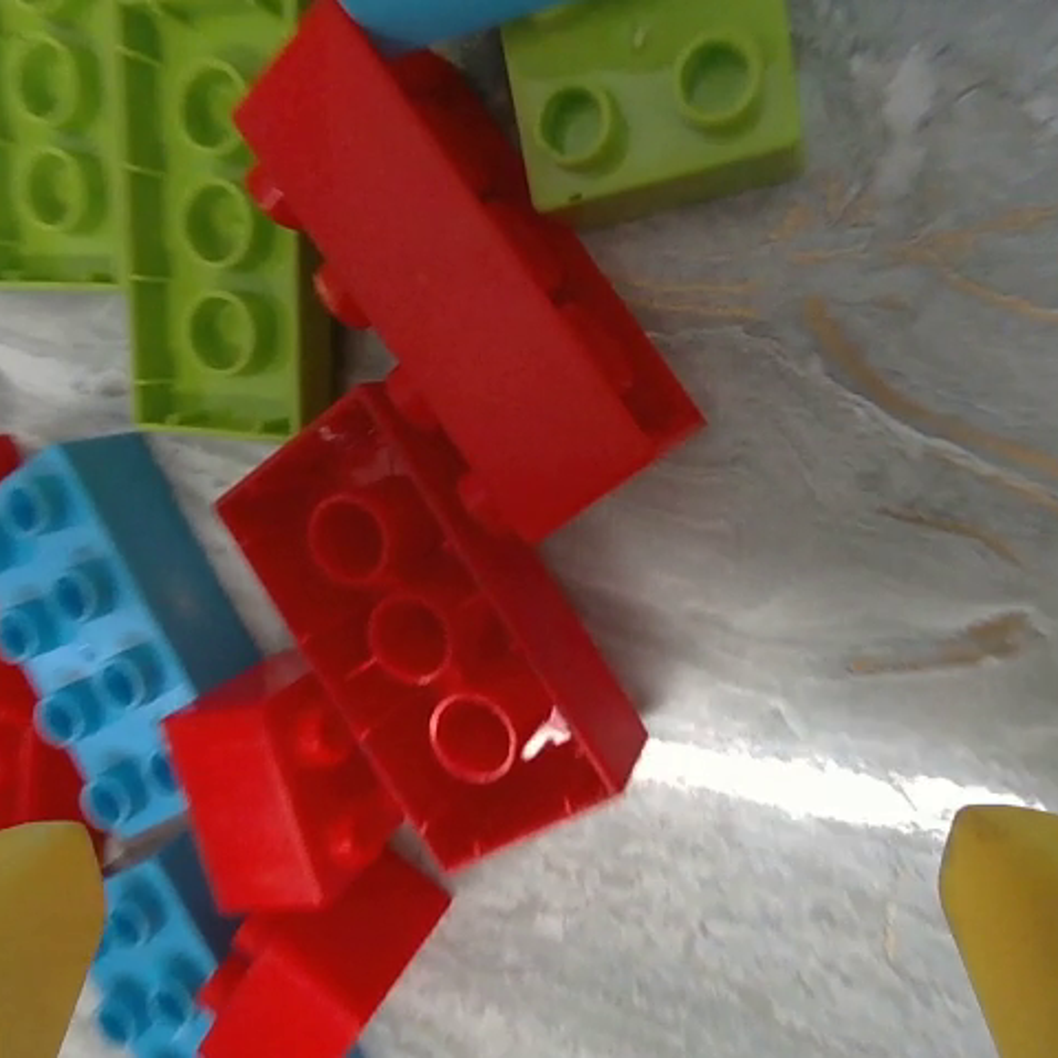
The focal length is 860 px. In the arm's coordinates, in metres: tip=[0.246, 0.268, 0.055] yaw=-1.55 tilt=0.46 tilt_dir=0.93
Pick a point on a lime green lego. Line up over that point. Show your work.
Lime green lego: at (653, 104)
Going straight down, the gripper lands at: (582, 769)
Offset right in the picture ≈ 0.010 m
Offset up in the picture ≈ 0.082 m
Picture right, in the arm's axes = (cos(yaw), sin(yaw)) = (cos(-1.55), sin(-1.55)) = (0.021, -1.000)
Picture up, in the arm's axes = (-sin(yaw), cos(yaw)) = (1.000, 0.021)
Move = offset right * picture right + offset up * picture up = 0.010 * (0.021, -1.000) + 0.082 * (1.000, 0.021) = (0.082, -0.008) m
Goal = tip + move = (0.246, 0.268) + (0.082, -0.008) = (0.328, 0.260) m
Length of the move = sqrt(0.082^2 + (-0.008)^2) = 0.082 m
Lined up before moving (within 0.02 m)? 0.082 >= 0.02, so no
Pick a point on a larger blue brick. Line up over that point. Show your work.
Larger blue brick: at (80, 549)
Going straight down, the gripper lands at: (582, 769)
Offset right in the picture ≈ -0.085 m
Offset up in the picture ≈ 0.026 m
Picture right, in the arm's axes = (cos(yaw), sin(yaw)) = (cos(-1.55), sin(-1.55)) = (0.021, -1.000)
Picture up, in the arm's axes = (-sin(yaw), cos(yaw)) = (1.000, 0.021)
Move = offset right * picture right + offset up * picture up = -0.085 * (0.021, -1.000) + 0.026 * (1.000, 0.021) = (0.024, 0.086) m
Goal = tip + move = (0.246, 0.268) + (0.024, 0.086) = (0.270, 0.354) m
Length of the move = sqrt(0.024^2 + 0.086^2) = 0.089 m
Lined up before moving (within 0.02 m)? 0.089 >= 0.02, so no
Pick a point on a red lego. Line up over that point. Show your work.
Red lego: at (512, 336)
Going straight down, the gripper lands at: (582, 769)
Offset right in the picture ≈ -0.004 m
Offset up in the picture ≈ 0.056 m
Picture right, in the arm's axes = (cos(yaw), sin(yaw)) = (cos(-1.55), sin(-1.55)) = (0.021, -1.000)
Picture up, in the arm's axes = (-sin(yaw), cos(yaw)) = (1.000, 0.021)
Move = offset right * picture right + offset up * picture up = -0.004 * (0.021, -1.000) + 0.056 * (1.000, 0.021) = (0.056, 0.005) m
Goal = tip + move = (0.246, 0.268) + (0.056, 0.005) = (0.302, 0.273) m
Length of the move = sqrt(0.056^2 + 0.005^2) = 0.056 m
Lined up before moving (within 0.02 m)? 0.056 >= 0.02, so no
